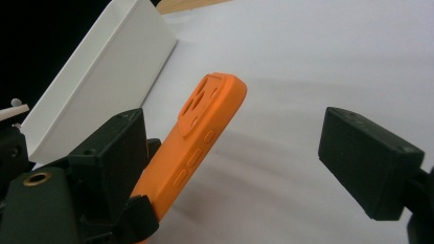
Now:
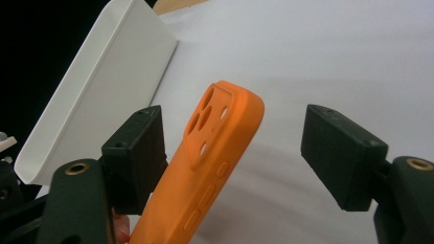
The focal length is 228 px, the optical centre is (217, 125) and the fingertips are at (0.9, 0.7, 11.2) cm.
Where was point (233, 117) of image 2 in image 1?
[220, 95]
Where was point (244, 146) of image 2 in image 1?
[228, 118]
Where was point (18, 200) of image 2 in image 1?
[23, 164]
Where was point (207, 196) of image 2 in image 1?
[195, 158]
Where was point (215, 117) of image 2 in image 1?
[207, 98]
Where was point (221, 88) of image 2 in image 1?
[213, 76]
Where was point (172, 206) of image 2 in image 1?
[162, 170]
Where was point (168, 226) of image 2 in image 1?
[160, 183]
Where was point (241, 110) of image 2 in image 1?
[228, 90]
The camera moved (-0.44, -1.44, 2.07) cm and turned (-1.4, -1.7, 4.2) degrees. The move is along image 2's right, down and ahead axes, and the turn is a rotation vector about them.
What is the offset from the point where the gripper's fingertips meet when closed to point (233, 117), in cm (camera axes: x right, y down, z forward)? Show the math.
Match in image 1: (220, 95)
Lens distortion: small
Without the rotation = (220, 95) rotated by (1.4, 1.7, -4.2) degrees = (224, 89)
Shift in y = 89 - 117 = -28 px
Pixels from centre = 89 - 125 = -36 px
Depth = (focal length · move down - pixels from centre · move ahead) / shift = (228 · (-1.44) - (-36) · 2.07) / (-28) = (-328.32 - (-74.52)) / (-28) = -253.8 / (-28) = 9.1 cm
Right of the camera = (x - centre x) · depth / focal length = (233 - 217) · 9.1 / 228 = 0.6 cm
Down from the camera = (y - centre y) · depth / focal length = (117 - 125) · 9.1 / 228 = -0.3 cm
From the fingertips = (right, down, depth) - fingertips = (0.6, -0.3, 9.1) - (0.9, 0.7, 11.2) = (-0.3, -1.0, -2.1) cm
Between the fingers? maybe
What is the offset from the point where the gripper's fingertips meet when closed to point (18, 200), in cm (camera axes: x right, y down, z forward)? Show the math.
Match in image 1: (23, 164)
Lens distortion: small
Without the rotation = (23, 164) rotated by (1.4, 1.7, -4.2) degrees = (38, 171)
Shift in y = 171 - 200 = -29 px
Pixels from centre = 171 - 125 = 46 px
Depth = (focal length · move down - pixels from centre · move ahead) / shift = (228 · (-1.44) - 46 · 2.07) / (-29) = (-328.32 - 95.22) / (-29) = -423.54 / (-29) = 14.6 cm
Right of the camera ≈ -12.9 cm
Down from the camera ≈ 4.9 cm
From the fingertips = (right, down, depth) - fingertips = (-12.9, 4.9, 14.6) - (0.9, 0.7, 11.2) = (-13.8, 4.2, 3.4) cm
Between the fingers? no
